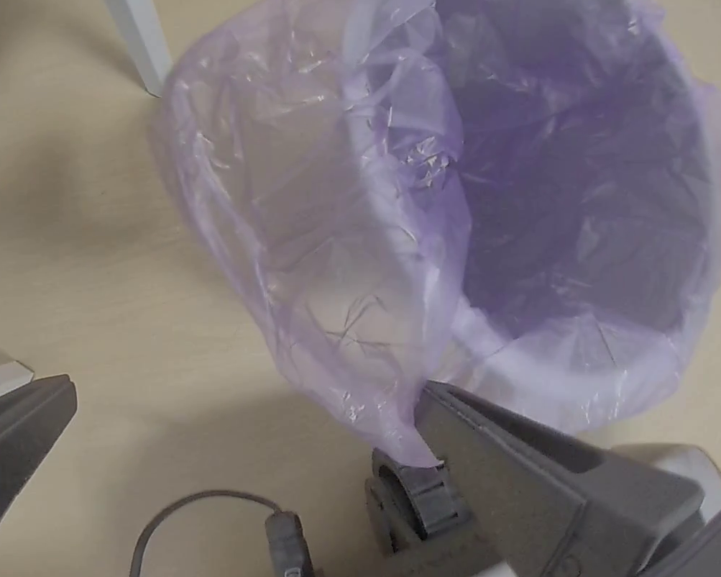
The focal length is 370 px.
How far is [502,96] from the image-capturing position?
0.236m

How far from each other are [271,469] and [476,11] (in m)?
0.393

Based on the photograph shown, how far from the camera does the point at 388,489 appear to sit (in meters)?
0.301

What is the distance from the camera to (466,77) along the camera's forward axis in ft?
0.725

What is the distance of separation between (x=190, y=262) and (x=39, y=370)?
0.189m

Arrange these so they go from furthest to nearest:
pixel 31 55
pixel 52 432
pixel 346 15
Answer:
1. pixel 31 55
2. pixel 346 15
3. pixel 52 432

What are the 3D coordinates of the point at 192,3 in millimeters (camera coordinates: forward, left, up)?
(308, 173, 318)

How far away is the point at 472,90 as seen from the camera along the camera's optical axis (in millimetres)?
231

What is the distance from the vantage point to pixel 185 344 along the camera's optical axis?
0.318 m

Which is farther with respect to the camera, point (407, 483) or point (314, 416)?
point (314, 416)

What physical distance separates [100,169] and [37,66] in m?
0.164

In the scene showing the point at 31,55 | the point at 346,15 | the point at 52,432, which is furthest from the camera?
the point at 31,55

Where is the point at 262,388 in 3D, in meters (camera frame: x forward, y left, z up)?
(0.338, 0.085, -0.094)

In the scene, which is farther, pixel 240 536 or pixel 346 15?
pixel 240 536

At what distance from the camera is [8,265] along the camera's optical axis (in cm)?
26.2

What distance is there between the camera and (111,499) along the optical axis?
0.982 ft

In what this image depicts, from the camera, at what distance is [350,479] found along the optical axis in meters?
0.365

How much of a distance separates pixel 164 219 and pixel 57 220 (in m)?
0.114

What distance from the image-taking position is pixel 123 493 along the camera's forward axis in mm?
303

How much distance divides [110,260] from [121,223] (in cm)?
3.7

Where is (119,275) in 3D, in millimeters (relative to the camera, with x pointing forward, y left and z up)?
(298, 219, 4)

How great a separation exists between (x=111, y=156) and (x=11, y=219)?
5.05 inches

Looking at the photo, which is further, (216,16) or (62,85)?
(216,16)
